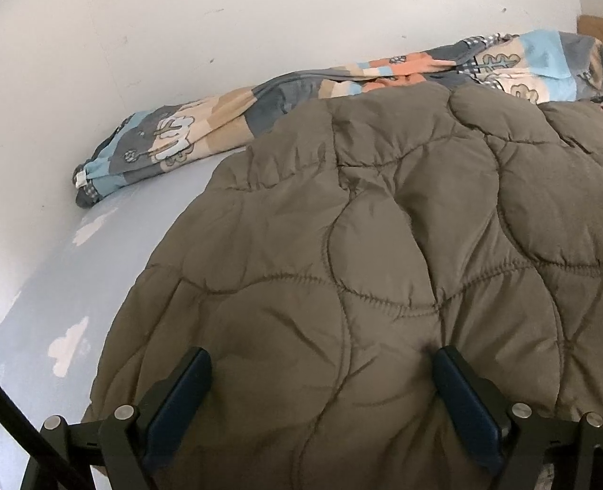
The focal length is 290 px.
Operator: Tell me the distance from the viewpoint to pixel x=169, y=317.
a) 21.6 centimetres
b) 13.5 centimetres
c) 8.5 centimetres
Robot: b
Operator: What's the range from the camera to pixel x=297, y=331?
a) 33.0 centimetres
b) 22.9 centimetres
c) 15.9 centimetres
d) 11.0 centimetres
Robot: d
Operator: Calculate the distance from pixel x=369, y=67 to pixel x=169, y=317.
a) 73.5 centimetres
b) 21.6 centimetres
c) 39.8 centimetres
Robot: a
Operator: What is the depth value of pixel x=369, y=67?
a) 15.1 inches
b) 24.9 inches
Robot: b
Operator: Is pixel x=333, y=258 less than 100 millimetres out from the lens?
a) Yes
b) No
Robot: b
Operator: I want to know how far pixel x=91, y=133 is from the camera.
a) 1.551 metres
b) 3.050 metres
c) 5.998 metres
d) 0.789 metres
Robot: d
